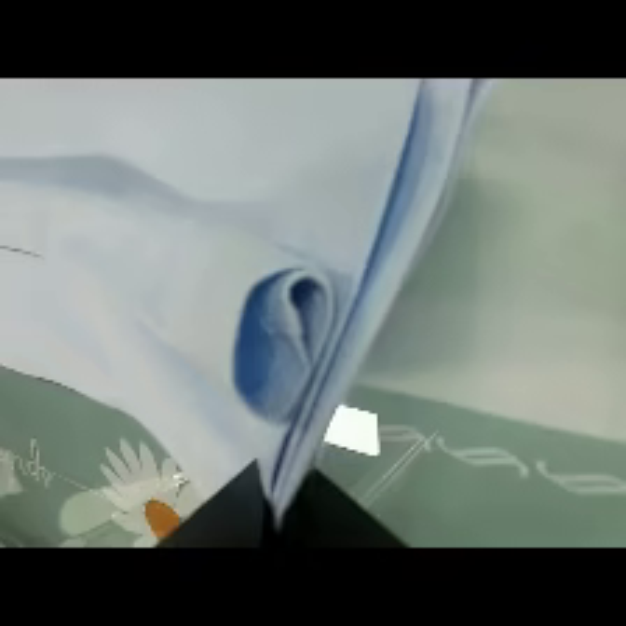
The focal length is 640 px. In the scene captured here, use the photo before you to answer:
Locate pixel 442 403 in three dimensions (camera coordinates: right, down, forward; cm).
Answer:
(6.1, 2.0, 22.9)

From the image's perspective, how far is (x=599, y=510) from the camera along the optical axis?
210mm

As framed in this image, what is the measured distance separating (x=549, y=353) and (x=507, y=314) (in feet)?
0.06

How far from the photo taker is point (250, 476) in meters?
0.17

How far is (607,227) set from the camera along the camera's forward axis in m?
0.17

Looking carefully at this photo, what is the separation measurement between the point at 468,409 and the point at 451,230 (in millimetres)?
65

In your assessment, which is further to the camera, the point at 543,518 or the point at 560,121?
the point at 543,518

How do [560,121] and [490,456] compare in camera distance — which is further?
[490,456]

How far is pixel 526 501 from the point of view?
227 millimetres

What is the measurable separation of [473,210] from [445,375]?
60mm

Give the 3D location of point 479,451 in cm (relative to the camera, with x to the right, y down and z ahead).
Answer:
(7.4, 3.7, 22.9)

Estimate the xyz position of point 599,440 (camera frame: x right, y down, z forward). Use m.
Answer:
(0.101, 0.029, 0.198)

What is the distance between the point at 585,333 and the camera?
185 millimetres

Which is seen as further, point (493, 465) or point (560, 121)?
point (493, 465)

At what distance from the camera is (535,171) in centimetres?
17.3

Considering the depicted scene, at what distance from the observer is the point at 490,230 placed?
18.9 cm

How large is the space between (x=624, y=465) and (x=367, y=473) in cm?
10.4

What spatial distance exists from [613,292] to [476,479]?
0.09m

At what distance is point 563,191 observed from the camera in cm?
17.1

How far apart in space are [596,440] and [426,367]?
0.189ft

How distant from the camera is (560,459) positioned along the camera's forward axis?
210mm
